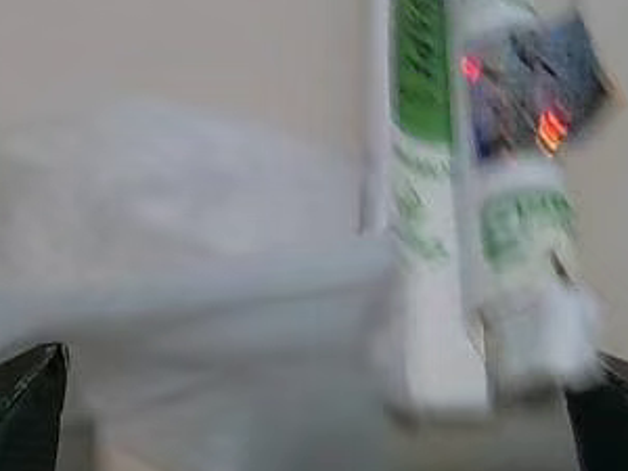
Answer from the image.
The crumpled white tissue at [82, 306] appears at a camera distance of 103 mm.
The camera is separated from the spot at pixel [101, 231] by 110 mm.
The distance between the camera and the spot at pixel [528, 405] comes out to 112 mm.
